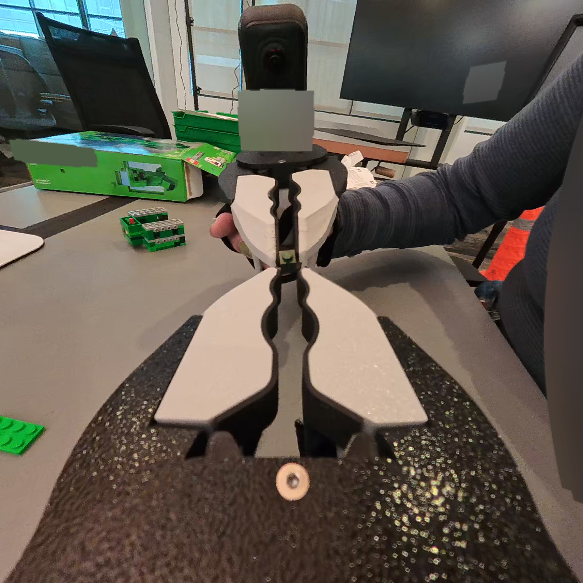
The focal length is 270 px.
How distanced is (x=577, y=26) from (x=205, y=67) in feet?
13.629

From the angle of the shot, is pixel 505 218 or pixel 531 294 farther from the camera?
pixel 505 218

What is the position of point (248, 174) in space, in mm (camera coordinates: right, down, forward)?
(-31, -85, 198)

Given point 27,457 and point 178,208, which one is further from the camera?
point 178,208

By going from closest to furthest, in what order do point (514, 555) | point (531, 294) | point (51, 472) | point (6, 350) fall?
point (514, 555), point (51, 472), point (6, 350), point (531, 294)

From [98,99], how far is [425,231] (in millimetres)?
1425

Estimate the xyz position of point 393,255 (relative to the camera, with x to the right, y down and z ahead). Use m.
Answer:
(0.163, -0.058, 0.440)

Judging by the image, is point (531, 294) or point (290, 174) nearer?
point (290, 174)

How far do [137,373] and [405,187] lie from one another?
0.357 meters

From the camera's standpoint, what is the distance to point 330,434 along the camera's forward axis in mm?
74

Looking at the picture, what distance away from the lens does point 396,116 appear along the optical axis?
11.741 ft

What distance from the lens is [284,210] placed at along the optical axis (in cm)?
20.9

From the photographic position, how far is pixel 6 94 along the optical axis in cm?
248.4

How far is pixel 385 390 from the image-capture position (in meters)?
0.071

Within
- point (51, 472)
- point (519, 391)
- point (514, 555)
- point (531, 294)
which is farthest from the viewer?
point (531, 294)

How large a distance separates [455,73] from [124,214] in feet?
9.805

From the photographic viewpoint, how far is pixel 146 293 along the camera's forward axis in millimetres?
288

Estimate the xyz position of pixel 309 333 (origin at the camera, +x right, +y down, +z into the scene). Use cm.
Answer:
(0.7, 1.5, 10.1)

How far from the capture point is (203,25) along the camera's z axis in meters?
3.451

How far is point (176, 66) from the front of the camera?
3613 mm

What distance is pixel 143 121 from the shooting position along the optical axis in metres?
1.316

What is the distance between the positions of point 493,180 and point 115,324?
1.429 feet

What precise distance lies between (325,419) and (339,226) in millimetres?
249
